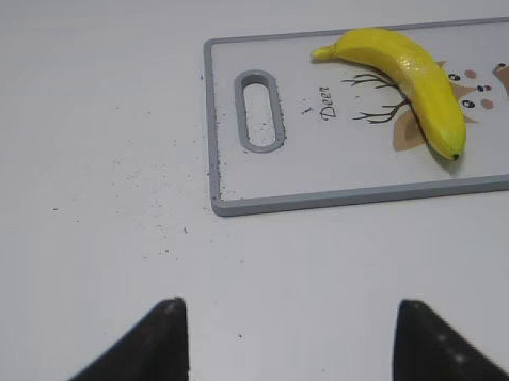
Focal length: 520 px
Operator: How far is the board at column 150, row 226 from the end effector fingertips? Tell me briefly.
Robot: Around 11.9 inches, I'd say.
